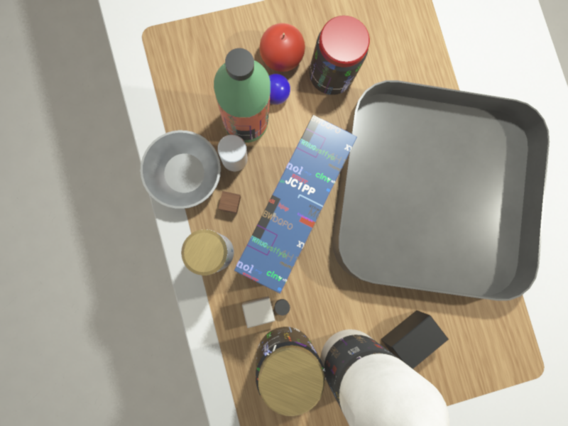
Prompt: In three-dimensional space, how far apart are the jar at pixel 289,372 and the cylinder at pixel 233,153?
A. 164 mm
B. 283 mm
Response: B

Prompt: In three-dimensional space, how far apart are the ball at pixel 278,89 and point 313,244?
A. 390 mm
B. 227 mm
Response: B

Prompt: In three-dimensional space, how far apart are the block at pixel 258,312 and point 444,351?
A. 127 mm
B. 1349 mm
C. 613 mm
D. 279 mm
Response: D

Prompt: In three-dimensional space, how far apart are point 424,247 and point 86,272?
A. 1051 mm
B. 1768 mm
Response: A

